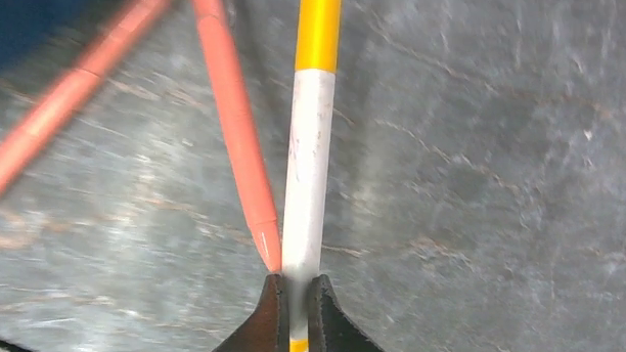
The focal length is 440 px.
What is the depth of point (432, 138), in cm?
18.6
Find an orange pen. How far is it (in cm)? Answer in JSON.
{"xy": [69, 93], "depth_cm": 18.0}
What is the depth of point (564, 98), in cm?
18.3
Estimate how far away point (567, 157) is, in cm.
18.8
